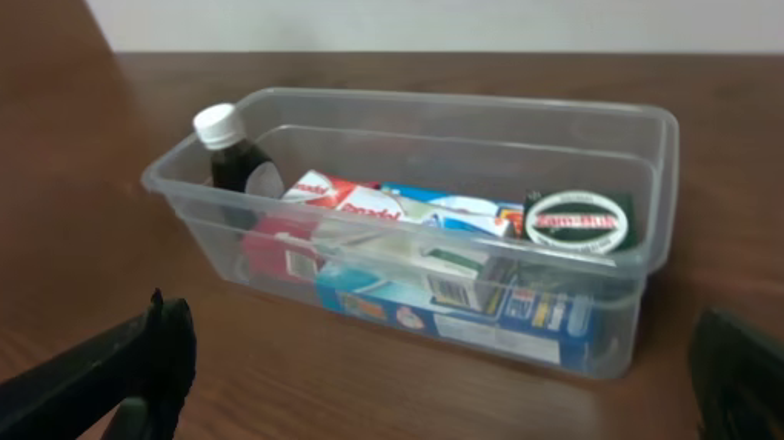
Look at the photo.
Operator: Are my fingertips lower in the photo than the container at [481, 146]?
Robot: yes
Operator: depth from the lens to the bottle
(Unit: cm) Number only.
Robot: 35.5
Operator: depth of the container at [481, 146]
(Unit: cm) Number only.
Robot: 35.8
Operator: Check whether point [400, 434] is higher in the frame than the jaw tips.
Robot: no
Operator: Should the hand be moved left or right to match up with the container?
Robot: right
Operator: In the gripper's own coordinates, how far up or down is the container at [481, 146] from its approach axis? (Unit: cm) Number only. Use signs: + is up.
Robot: -6.8
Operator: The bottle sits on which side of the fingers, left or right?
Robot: left
